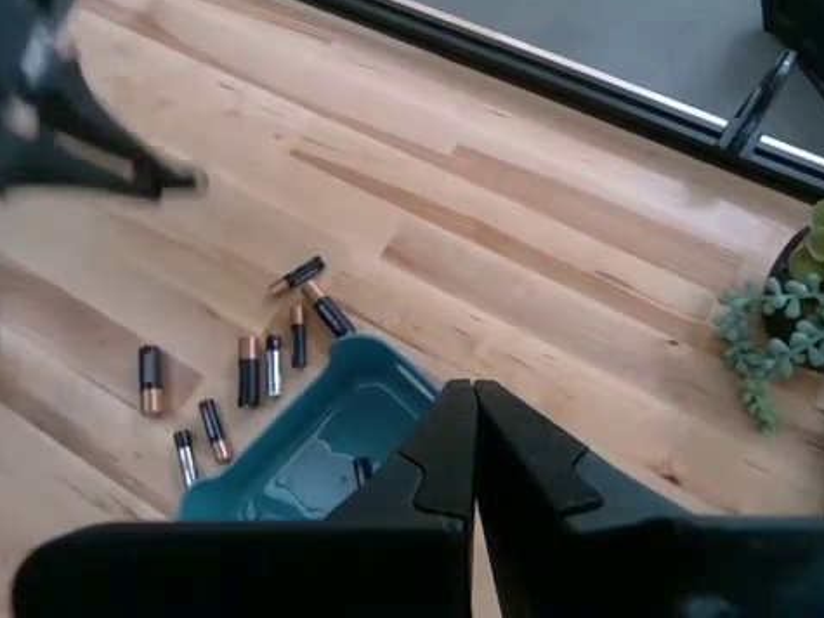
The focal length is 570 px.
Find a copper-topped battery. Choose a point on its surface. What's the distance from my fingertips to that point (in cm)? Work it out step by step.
Where the fingertips would meet: at (479, 403), depth: about 10.9 cm
Copper-topped battery: at (150, 363), depth: about 39.5 cm
Ahead = object depth - fingertip depth = 39.5 - 10.9 = 28.6 cm
Right of the fingertips: about -20.3 cm
Down from the fingertips: about 2.1 cm
Distance = sqrt(ahead^2 + right^2 + down^2) = sqrt(28.6^2 + (-20.3)^2 + 2.1^2) = 35.1 cm
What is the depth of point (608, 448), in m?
0.363
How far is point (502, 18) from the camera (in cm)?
160.5
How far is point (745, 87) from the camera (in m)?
1.470
